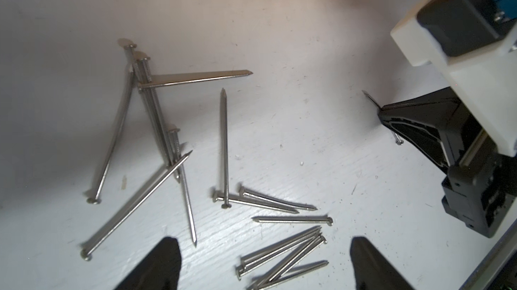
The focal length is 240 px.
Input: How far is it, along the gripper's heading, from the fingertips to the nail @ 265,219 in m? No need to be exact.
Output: 0.06 m
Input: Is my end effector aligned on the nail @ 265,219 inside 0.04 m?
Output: No
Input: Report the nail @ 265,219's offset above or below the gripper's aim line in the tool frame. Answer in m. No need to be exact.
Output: Down by 0.06 m
